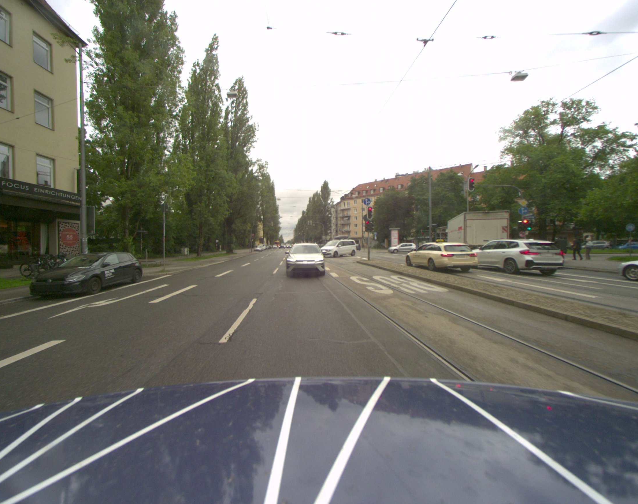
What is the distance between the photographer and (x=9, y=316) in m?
6.43

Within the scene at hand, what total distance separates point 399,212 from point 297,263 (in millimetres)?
47089

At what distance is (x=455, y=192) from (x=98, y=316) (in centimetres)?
6237

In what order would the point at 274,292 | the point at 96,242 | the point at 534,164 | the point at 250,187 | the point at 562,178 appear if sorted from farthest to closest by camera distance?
1. the point at 534,164
2. the point at 562,178
3. the point at 250,187
4. the point at 96,242
5. the point at 274,292

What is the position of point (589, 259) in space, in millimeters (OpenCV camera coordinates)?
(19801, 542, 21143)

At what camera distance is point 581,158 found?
140ft

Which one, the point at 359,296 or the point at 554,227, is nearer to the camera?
the point at 359,296

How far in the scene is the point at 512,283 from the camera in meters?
10.5

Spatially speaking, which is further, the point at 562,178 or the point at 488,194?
the point at 488,194

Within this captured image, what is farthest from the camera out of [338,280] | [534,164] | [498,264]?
[534,164]

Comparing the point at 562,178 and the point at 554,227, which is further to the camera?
the point at 554,227

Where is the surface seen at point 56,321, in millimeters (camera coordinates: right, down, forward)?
(-6255, 1658, 5803)

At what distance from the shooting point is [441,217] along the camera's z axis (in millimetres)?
51050

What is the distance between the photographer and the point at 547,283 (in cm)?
1058

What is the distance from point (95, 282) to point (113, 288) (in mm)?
2030

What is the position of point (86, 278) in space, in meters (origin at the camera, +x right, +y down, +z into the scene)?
(-7.77, 0.88, 8.19)

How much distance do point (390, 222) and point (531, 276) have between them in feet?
141

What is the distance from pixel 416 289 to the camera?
9041 millimetres

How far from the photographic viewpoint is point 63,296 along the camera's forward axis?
25.0 ft

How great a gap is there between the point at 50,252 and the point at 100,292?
14244 mm

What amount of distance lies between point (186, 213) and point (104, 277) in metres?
33.5

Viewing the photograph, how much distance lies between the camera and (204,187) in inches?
1049

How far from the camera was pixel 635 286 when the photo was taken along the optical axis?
34.2 feet
